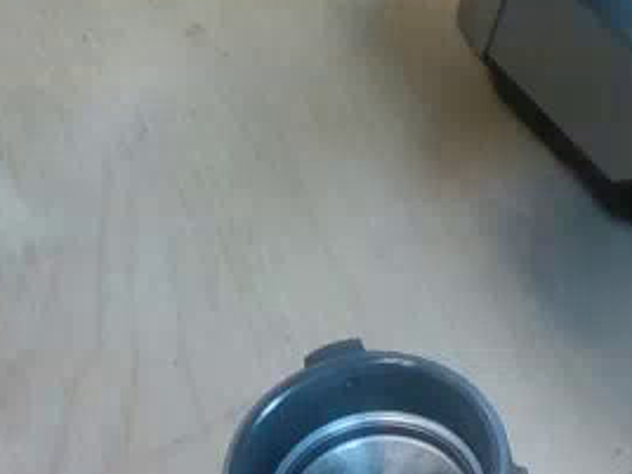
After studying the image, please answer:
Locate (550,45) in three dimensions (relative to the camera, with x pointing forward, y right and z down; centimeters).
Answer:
(37.3, 5.9, -4.8)

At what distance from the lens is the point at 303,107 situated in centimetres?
41.5

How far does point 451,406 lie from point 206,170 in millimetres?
119

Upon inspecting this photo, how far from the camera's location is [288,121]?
41.1 centimetres

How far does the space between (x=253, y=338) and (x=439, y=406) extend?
6.5 centimetres

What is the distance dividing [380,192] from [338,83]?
0.141 ft

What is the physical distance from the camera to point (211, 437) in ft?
1.136

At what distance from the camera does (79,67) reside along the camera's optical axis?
0.430 meters

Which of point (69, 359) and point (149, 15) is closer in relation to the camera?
point (69, 359)

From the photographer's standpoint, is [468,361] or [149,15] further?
[149,15]

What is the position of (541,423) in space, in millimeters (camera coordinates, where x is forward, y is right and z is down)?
(344, 53, 44)

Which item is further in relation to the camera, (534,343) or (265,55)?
(265,55)

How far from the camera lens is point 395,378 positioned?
0.315 meters

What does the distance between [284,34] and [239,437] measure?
16.5 cm

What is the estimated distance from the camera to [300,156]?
40.3cm

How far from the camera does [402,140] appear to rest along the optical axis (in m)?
0.404

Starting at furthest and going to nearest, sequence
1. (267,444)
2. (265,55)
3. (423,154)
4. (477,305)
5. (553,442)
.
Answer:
1. (265,55)
2. (423,154)
3. (477,305)
4. (553,442)
5. (267,444)

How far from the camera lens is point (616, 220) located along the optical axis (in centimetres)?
38.2

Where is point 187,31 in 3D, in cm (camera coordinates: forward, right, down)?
(43.7, -3.9, -6.2)

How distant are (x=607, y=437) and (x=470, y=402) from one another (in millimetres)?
50

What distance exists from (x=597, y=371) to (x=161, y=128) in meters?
0.142

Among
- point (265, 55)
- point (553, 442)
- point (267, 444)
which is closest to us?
point (267, 444)

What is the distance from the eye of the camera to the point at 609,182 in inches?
15.35
